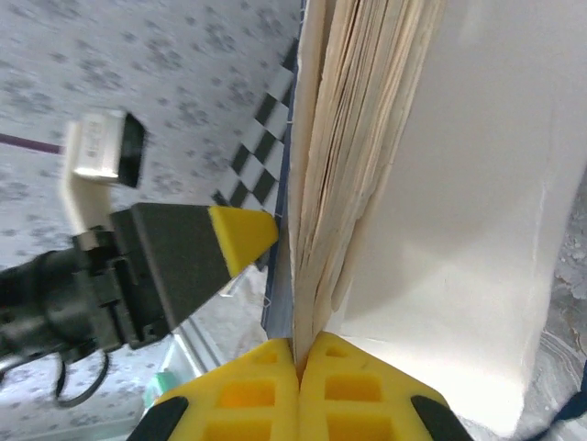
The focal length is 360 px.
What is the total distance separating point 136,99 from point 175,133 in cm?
7.1

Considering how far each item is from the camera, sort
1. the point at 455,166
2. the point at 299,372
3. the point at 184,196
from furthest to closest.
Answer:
the point at 184,196 → the point at 455,166 → the point at 299,372

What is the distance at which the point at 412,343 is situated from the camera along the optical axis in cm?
31.5

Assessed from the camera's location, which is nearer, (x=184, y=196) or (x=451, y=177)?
(x=451, y=177)

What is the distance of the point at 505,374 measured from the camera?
0.873ft

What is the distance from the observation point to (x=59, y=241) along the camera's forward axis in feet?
1.626

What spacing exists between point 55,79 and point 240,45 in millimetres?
251

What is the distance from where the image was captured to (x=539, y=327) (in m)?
0.256

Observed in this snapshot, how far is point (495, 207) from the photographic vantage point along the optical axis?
28.6cm

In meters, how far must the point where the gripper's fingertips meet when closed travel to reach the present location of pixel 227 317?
0.471

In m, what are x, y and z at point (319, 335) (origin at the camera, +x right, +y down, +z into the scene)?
(0.006, 0.029, 0.090)

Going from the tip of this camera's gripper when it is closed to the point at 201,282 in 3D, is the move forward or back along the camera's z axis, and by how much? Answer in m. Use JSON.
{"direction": "forward", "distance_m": 0.067}

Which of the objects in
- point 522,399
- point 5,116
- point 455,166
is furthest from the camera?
point 5,116

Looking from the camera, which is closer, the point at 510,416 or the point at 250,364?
the point at 250,364

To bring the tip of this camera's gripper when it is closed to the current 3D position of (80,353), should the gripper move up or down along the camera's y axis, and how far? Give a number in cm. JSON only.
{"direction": "down", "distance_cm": 4.0}

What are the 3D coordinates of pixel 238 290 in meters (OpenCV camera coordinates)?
(-0.084, 0.104, 0.533)

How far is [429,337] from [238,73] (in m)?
0.456

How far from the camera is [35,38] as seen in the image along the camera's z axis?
0.402 m

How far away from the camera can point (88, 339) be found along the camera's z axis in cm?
19.8

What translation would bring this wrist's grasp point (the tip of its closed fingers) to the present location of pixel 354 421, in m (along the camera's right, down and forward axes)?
(0.009, -0.002, -0.035)

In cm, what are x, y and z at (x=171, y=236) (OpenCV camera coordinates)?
(-5.5, 0.7, 16.0)

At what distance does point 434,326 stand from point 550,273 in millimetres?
98

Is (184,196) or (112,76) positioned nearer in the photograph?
(112,76)

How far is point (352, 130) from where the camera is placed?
9.5cm

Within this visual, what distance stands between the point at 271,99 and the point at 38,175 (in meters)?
0.316

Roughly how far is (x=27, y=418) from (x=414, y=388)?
0.747 m

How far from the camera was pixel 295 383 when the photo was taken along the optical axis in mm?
68
